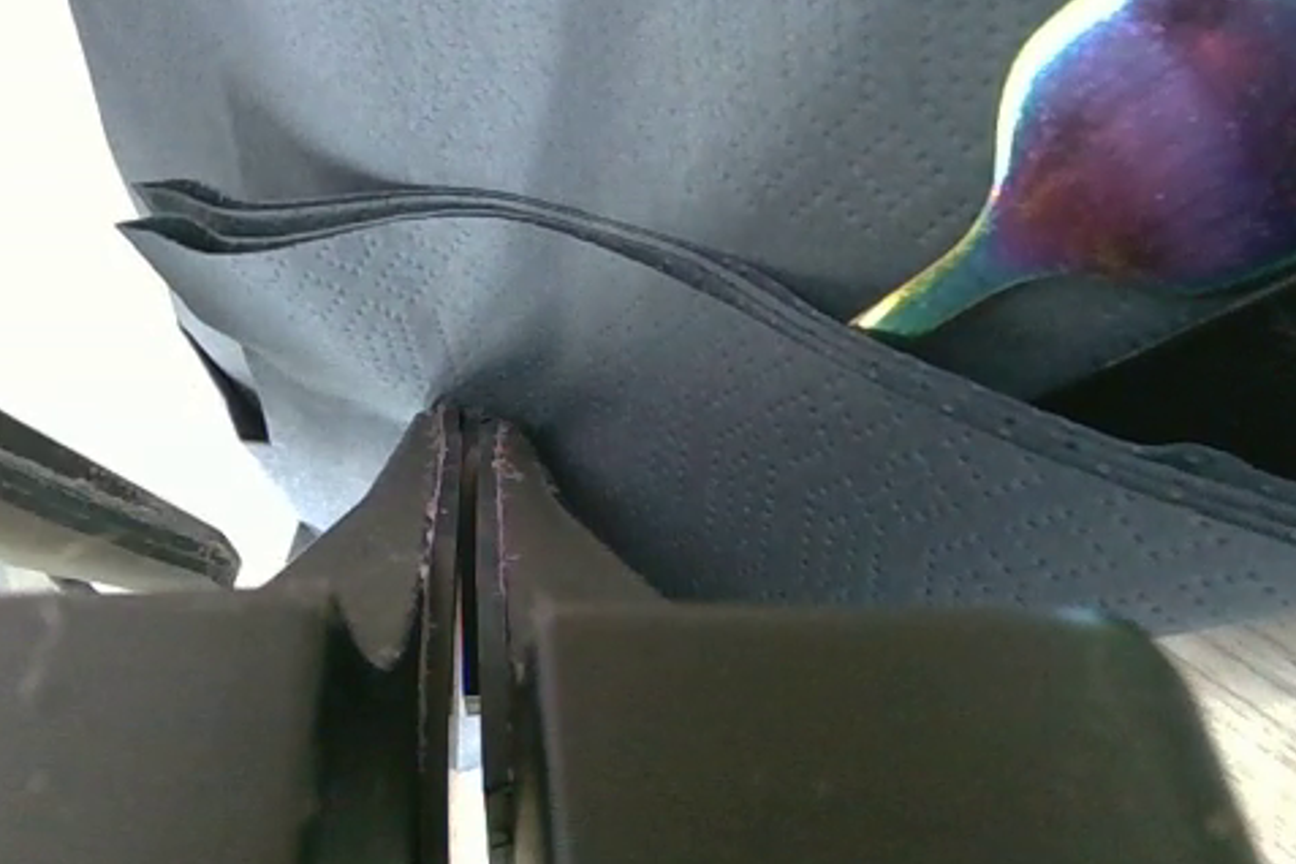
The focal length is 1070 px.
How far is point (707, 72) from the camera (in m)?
0.10
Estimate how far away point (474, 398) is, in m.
0.15
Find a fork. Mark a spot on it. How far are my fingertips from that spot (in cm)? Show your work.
Where the fingertips would meet: at (475, 442), depth: about 14.9 cm
Fork: at (1177, 150), depth: about 7.4 cm
Forward = object depth - fingertip depth = 7.4 - 14.9 = -7.5 cm
Right of the fingertips: about 5.0 cm
Down from the fingertips: about -2.9 cm
Straight-line distance = sqrt(forward^2 + right^2 + down^2) = sqrt((-7.5)^2 + 5.0^2 + (-2.9)^2) = 9.5 cm
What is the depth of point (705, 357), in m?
0.11
